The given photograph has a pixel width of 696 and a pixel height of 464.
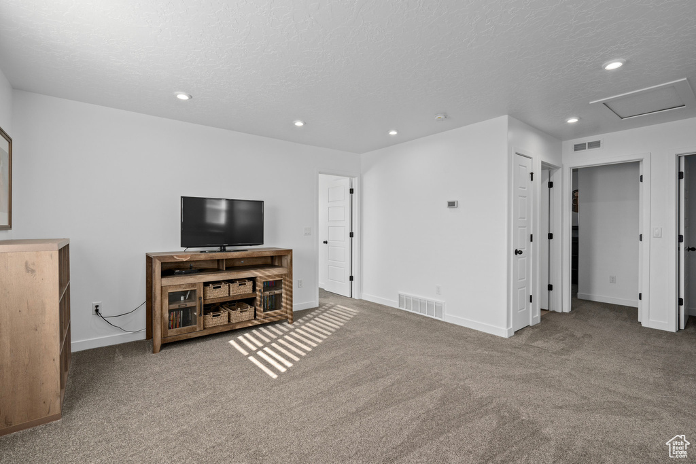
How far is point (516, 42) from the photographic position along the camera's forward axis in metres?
2.16

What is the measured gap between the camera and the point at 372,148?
511 centimetres

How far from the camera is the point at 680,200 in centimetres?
379

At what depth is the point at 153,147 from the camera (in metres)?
3.59

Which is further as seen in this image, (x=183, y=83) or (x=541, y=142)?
(x=541, y=142)

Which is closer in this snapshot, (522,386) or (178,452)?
(178,452)

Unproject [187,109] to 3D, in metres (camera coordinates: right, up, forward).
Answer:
(-1.67, 1.28, 3.39)

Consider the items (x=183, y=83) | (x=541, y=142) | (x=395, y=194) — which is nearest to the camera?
(x=183, y=83)

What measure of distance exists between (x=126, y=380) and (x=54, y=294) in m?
0.93

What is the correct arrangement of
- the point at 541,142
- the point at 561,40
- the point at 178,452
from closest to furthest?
the point at 178,452, the point at 561,40, the point at 541,142

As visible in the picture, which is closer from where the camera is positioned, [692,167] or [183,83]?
[183,83]

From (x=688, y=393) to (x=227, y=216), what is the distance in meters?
4.39

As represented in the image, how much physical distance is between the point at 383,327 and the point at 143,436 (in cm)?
263

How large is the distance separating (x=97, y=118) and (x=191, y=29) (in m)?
1.98

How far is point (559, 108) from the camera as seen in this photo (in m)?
3.34

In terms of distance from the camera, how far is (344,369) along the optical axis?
279 centimetres

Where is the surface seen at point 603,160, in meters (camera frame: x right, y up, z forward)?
(3.36, 0.94, 4.29)

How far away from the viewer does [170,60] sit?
240cm

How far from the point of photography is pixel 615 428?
1976mm

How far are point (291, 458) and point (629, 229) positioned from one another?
572cm

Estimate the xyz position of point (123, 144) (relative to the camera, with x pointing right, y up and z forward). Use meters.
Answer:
(-2.36, 0.92, 3.41)

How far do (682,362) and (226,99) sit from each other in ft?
15.9

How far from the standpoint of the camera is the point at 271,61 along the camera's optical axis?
2428 millimetres
